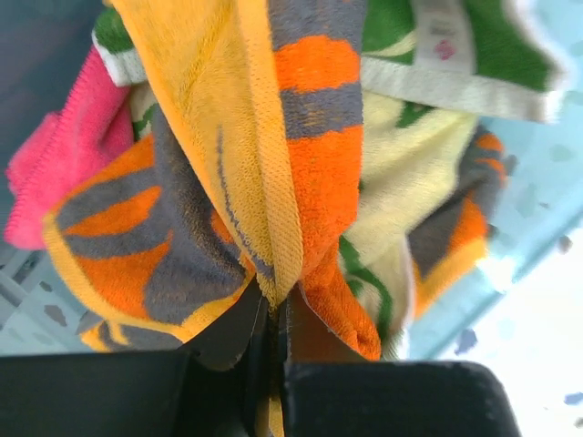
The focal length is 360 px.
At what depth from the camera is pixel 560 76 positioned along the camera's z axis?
13.2 cm

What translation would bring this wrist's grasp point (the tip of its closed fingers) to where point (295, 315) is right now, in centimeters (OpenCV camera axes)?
(0.8, 0.1, -5.2)

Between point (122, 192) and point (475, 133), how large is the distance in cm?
19.0

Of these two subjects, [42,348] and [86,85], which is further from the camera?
[42,348]

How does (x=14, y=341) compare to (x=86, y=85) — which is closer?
(x=86, y=85)

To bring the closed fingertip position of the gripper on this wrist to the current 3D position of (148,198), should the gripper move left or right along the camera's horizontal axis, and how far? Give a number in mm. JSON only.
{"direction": "left", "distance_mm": 61}

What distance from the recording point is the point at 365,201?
171mm

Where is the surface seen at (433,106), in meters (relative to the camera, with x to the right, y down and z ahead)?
(0.067, -0.057, 0.175)

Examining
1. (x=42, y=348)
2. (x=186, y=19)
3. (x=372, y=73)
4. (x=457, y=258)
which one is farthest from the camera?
(x=42, y=348)

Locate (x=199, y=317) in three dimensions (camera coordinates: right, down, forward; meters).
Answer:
(-0.038, 0.038, 0.139)

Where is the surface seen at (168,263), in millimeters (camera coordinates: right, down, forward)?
(-54, 18, 149)

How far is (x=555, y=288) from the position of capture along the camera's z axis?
236 millimetres

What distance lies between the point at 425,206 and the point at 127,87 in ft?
0.563

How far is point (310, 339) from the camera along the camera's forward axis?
0.081m

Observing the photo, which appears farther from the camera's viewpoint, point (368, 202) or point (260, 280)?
point (368, 202)

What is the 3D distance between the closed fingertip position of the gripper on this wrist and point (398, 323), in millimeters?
60

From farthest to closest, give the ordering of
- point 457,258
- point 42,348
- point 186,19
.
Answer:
point 42,348 > point 457,258 > point 186,19

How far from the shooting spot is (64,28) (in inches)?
6.88

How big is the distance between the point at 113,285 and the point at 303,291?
0.087 metres

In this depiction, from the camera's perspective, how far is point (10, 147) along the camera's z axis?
0.199 m

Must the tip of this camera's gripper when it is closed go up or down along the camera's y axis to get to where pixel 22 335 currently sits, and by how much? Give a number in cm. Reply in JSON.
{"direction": "down", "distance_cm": 6.3}

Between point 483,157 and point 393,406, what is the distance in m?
0.180

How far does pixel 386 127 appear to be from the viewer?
179 millimetres

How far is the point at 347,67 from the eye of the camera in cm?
11.6

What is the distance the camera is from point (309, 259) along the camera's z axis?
11.4cm

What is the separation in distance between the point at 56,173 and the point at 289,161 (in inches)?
6.26

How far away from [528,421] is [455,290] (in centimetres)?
18.0
